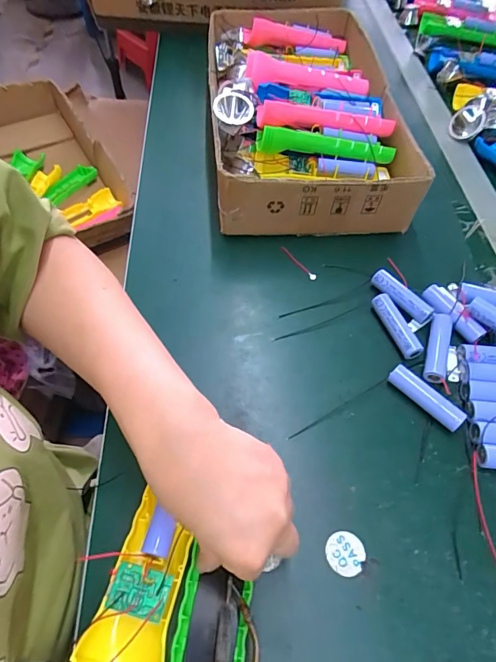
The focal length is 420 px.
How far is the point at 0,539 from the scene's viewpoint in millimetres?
195

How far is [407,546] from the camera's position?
30.1 centimetres

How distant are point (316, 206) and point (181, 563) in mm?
334

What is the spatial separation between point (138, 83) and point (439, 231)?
7.366ft

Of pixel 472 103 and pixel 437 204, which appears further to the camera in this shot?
pixel 472 103

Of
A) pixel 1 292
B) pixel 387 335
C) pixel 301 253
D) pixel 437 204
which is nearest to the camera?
pixel 1 292

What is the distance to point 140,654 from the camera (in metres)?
0.262

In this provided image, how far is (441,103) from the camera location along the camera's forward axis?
1.961 ft

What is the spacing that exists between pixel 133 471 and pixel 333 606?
0.163 meters

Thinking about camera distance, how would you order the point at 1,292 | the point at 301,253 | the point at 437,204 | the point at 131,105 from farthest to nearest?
the point at 131,105, the point at 437,204, the point at 301,253, the point at 1,292

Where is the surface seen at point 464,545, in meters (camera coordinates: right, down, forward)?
(0.154, 0.153, 0.302)

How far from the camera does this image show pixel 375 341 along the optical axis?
1.298 ft

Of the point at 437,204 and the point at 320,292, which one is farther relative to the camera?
the point at 437,204

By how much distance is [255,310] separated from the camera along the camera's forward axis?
1.348ft

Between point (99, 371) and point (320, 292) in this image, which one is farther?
point (320, 292)

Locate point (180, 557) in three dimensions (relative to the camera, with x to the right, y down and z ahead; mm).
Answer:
(-43, 146, 274)

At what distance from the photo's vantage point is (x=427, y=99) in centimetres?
61.5

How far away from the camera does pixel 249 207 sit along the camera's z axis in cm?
42.2

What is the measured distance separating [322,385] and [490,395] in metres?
0.138

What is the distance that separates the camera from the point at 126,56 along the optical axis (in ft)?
6.888

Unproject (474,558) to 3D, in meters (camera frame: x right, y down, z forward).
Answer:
(0.159, 0.159, 0.298)

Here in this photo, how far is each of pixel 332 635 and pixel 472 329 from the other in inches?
10.71

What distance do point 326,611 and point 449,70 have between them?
72.3cm
